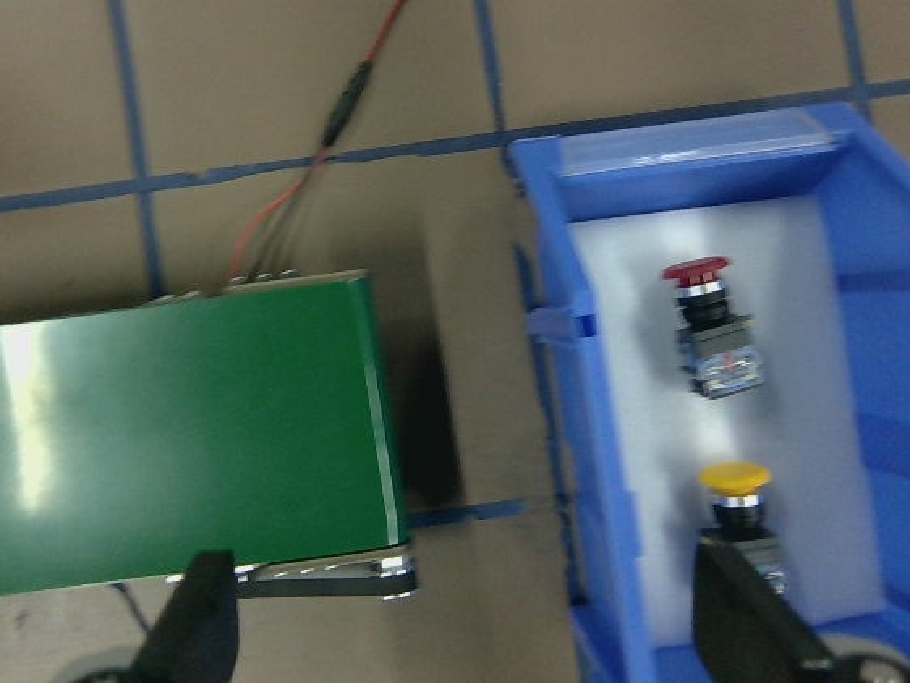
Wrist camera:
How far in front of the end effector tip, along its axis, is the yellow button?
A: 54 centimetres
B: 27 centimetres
B
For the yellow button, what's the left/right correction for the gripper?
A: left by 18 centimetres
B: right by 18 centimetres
B
